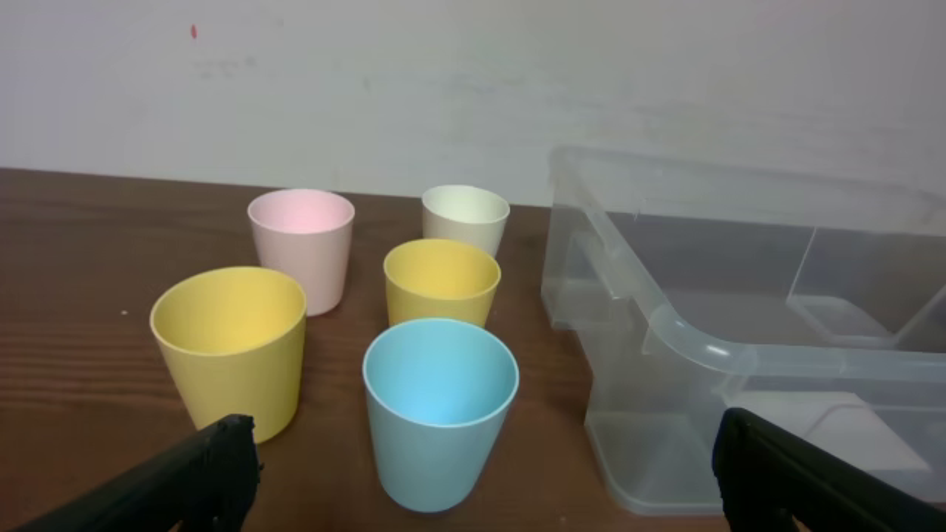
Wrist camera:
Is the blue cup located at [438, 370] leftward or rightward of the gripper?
Left
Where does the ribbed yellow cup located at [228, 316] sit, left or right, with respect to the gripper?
Left
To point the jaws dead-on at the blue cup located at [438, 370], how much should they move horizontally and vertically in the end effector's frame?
Left: 2.1 cm; down: 10.3 cm
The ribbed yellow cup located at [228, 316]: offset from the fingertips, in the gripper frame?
Left: 15.0 cm; down: 8.3 cm; forward: 17.6 cm
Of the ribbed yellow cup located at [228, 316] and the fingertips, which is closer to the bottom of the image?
The fingertips
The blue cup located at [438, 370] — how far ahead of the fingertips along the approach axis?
15.1 cm
